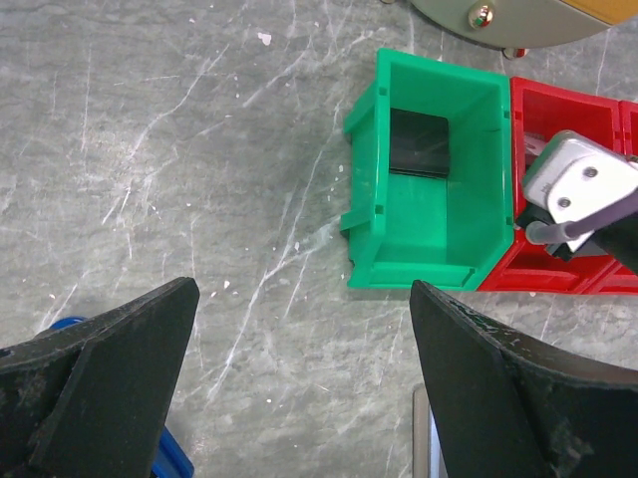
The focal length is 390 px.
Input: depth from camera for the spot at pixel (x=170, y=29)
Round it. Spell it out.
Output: thirteen inches
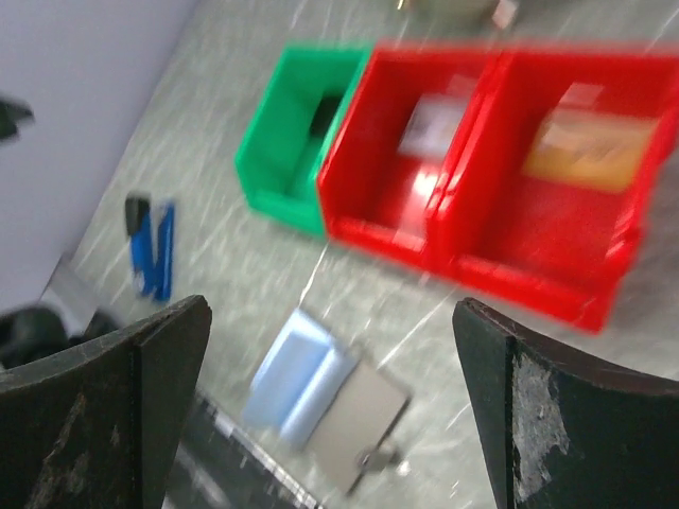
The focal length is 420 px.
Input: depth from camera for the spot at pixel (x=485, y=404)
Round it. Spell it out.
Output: five inches
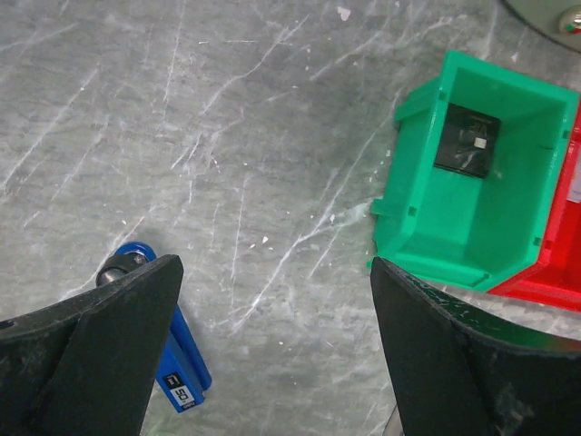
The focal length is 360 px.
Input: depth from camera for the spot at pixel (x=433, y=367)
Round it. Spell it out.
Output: four inches
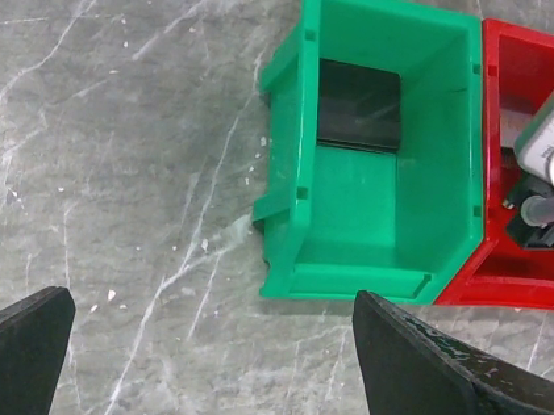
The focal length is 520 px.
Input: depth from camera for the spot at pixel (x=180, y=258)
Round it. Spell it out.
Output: thirteen inches
